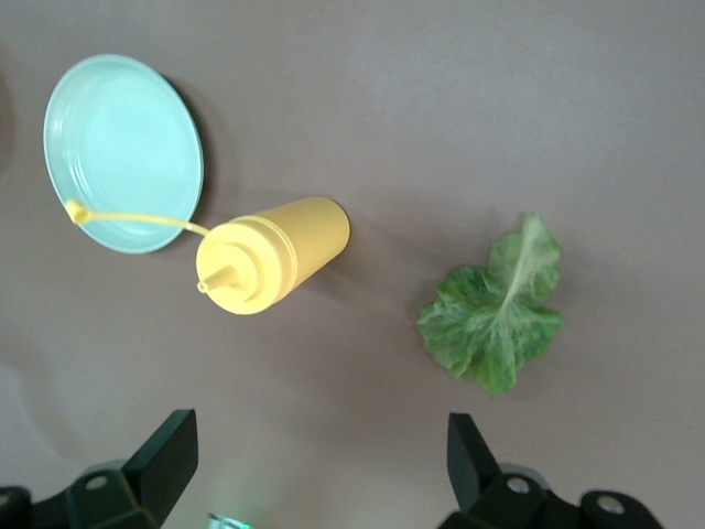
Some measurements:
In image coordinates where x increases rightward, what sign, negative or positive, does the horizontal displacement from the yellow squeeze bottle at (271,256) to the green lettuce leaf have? Positive
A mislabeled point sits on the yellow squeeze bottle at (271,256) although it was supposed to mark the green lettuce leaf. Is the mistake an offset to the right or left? Left
